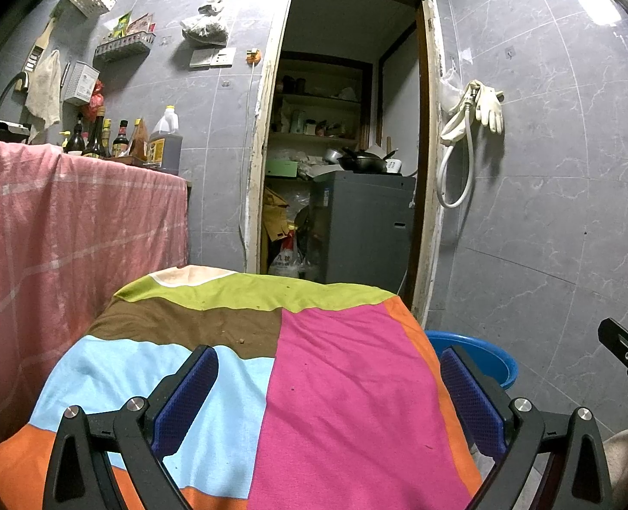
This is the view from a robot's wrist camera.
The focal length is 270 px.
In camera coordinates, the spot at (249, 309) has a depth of thirty-nine centimetres.
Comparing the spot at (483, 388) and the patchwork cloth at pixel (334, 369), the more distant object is the patchwork cloth at pixel (334, 369).
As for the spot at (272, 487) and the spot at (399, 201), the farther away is the spot at (399, 201).
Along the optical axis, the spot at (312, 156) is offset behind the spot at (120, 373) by one hundred ninety-two centimetres.
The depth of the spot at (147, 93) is seventy-two centimetres.
